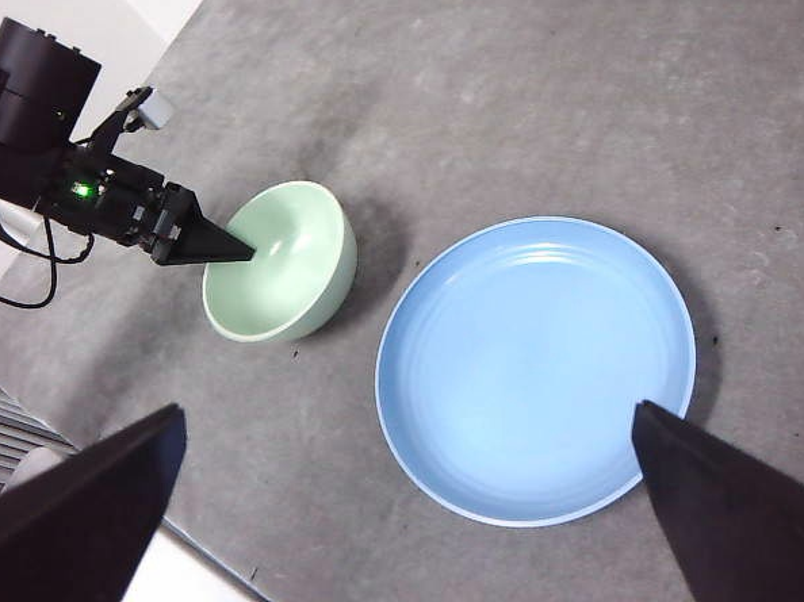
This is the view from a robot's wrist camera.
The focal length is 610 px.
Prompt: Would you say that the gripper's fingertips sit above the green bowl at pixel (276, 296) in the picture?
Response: no

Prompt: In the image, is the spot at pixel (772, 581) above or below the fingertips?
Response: below

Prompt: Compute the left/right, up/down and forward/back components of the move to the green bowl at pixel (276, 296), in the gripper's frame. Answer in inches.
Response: 4.3 inches to the left, 5.1 inches down and 14.3 inches forward

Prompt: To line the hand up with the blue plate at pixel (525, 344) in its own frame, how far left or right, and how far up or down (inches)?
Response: 3.0 inches to the right and 4.5 inches down

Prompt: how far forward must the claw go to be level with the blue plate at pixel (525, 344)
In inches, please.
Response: ~10.0 inches

